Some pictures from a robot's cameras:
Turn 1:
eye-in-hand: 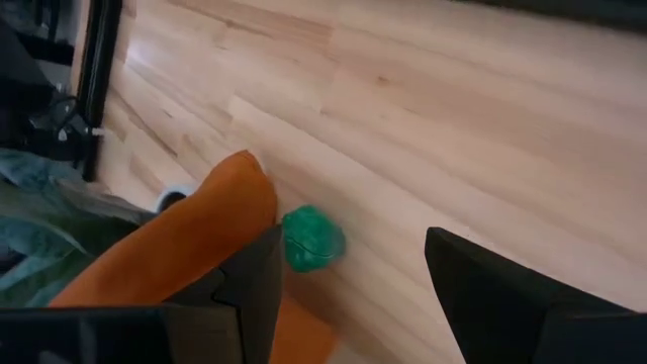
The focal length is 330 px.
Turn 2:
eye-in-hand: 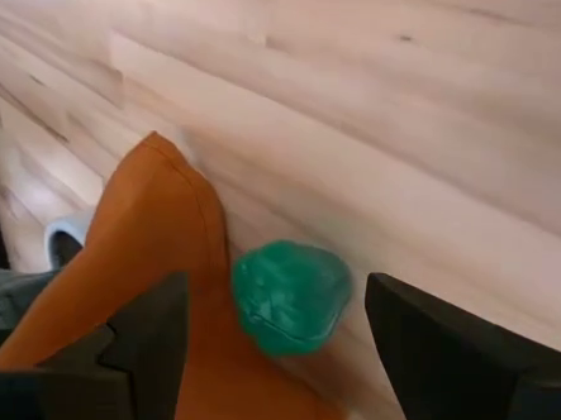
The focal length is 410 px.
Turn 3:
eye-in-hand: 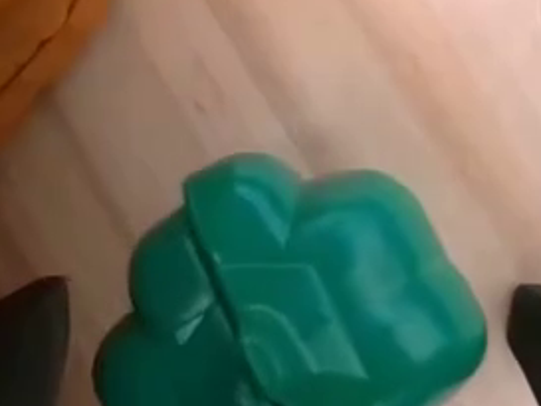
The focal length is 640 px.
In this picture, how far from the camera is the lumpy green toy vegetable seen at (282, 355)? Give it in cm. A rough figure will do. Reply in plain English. 7 centimeters.
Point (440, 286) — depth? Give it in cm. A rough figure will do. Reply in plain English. Looks like 7 centimeters.
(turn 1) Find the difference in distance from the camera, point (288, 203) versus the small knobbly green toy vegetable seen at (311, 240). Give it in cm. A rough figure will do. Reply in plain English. Something like 8 centimeters.
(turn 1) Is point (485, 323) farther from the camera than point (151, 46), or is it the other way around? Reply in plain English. Point (151, 46), I'd say.
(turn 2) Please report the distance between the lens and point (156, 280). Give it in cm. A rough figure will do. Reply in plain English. 19 centimeters.
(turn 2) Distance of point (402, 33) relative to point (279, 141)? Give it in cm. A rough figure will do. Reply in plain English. 7 centimeters
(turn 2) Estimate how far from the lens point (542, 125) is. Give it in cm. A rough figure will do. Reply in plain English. I'd say 14 centimeters.
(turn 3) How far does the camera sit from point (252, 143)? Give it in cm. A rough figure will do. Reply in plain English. Looks like 11 centimeters.
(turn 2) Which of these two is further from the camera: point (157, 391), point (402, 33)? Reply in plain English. point (402, 33)
